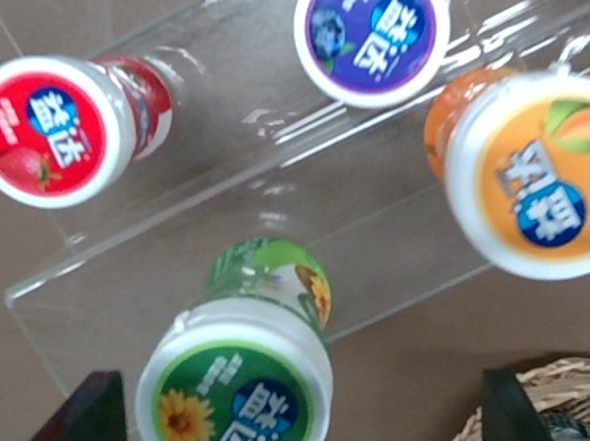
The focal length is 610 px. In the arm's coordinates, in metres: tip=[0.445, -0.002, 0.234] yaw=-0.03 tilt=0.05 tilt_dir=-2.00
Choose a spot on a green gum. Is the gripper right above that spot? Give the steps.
Green gum: pixel (236, 394)
Where the gripper would land: (313, 347)
Error right in the image ≈ -0.021 m
Error up in the image ≈ -0.011 m
Image right, in the arm's axes = (cos(yaw), sin(yaw)) = (cos(-0.03), sin(-0.03)) = (1.000, -0.030)
Image up, in the arm's axes = (-sin(yaw), cos(yaw)) = (0.030, 1.000)
Move = error right × image right + error up × image up = -0.021 × (1.000, -0.030) + (-0.011) × (0.030, 1.000) = (-0.021, -0.010) m
Target = tip + move = (0.445, -0.002) + (-0.021, -0.010) = (0.424, -0.012) m
Length of the move = √((-0.021)² + (-0.010)²) = 0.023 m
Lined up (within 0.02 m)? 0.023 ≥ 0.02, so no
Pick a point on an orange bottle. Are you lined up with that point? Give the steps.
Orange bottle: pixel (555, 171)
Where the gripper would land: (313, 347)
Error right in the image ≈ 0.065 m
Error up in the image ≈ 0.050 m
Image right, in the arm's axes = (cos(yaw), sin(yaw)) = (cos(-0.03), sin(-0.03)) = (1.000, -0.030)
Image up, in the arm's axes = (-sin(yaw), cos(yaw)) = (0.030, 1.000)
Move = error right × image right + error up × image up = 0.065 × (1.000, -0.030) + 0.050 × (0.030, 1.000) = (0.067, 0.048) m
Target = tip + move = (0.445, -0.002) + (0.067, 0.048) = (0.512, 0.046) m
Length of the move = √(0.067² + 0.048²) = 0.082 m
Lined up (within 0.02 m)? 0.082 ≥ 0.02, so no
